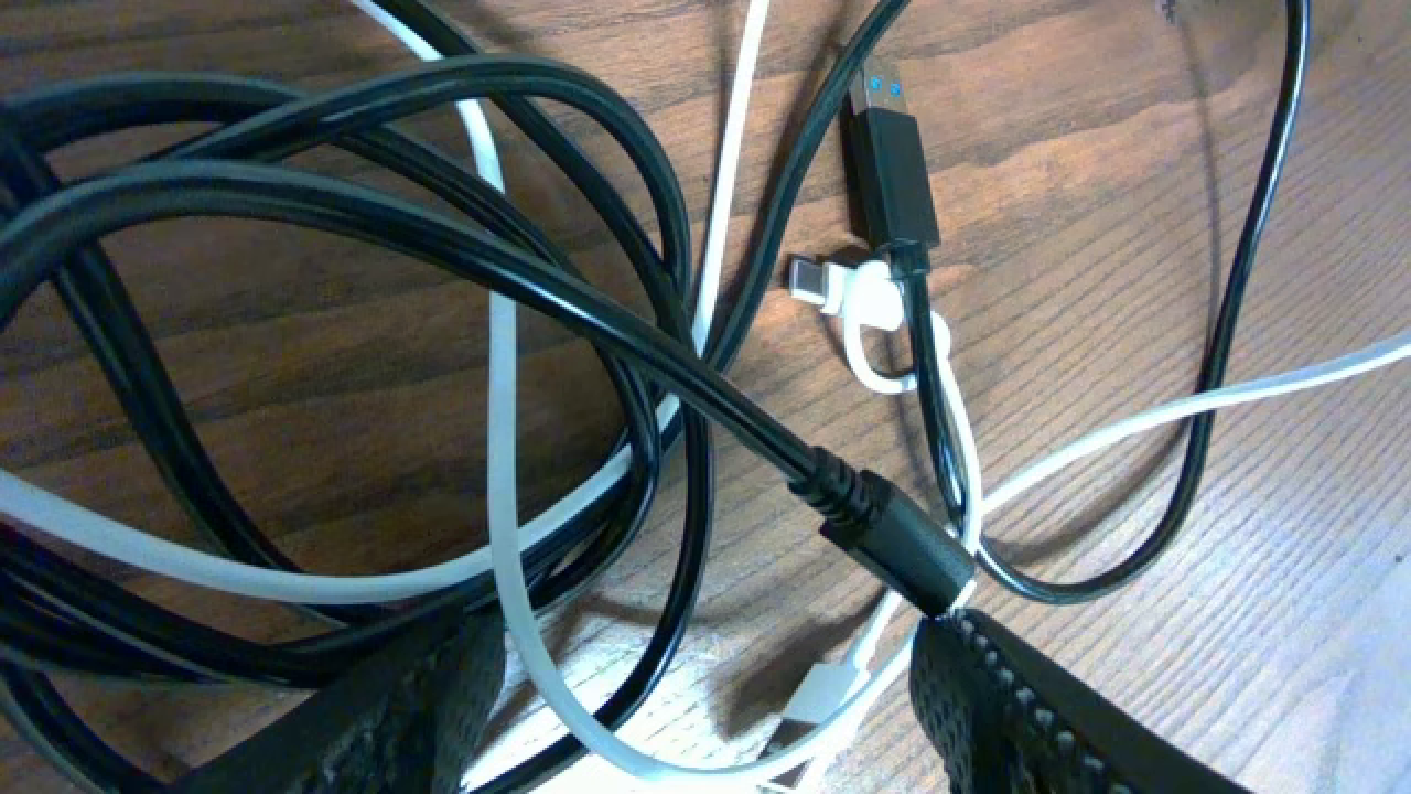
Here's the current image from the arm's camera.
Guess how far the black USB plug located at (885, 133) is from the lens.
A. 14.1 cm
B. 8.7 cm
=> A
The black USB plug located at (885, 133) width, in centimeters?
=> 1.5 cm
